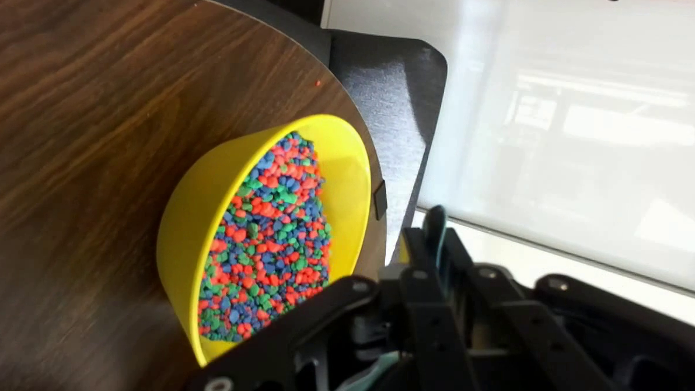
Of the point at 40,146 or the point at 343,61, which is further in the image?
the point at 343,61

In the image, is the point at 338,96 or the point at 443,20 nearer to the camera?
the point at 338,96

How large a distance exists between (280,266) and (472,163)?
162.8 centimetres

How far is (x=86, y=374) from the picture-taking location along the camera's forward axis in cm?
23.1

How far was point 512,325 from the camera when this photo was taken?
95 mm

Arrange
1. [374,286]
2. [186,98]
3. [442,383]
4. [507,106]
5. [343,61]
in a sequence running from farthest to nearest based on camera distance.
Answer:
[507,106], [343,61], [186,98], [374,286], [442,383]

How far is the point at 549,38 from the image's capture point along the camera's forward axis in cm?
157.6

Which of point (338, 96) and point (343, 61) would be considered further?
point (343, 61)

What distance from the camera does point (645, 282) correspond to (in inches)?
67.46

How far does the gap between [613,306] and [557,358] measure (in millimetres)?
36

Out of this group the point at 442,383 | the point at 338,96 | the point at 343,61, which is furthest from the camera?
the point at 343,61

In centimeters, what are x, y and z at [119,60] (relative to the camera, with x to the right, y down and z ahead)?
(-10.5, -6.2, 19.9)

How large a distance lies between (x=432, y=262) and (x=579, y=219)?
1849 millimetres

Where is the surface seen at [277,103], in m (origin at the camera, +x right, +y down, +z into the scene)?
(-0.049, -0.066, 0.305)

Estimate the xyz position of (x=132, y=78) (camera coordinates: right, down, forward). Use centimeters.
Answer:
(-10.3, -5.6, 20.7)

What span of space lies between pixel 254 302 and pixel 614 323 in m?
0.248

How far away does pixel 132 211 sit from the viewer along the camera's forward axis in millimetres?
228

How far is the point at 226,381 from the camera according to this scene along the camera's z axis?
0.279 feet

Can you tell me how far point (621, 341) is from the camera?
0.102 meters

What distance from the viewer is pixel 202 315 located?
0.881 ft

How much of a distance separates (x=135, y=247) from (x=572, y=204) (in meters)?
1.814

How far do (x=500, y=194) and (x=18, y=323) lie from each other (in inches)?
71.80

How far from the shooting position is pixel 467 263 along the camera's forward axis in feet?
0.440
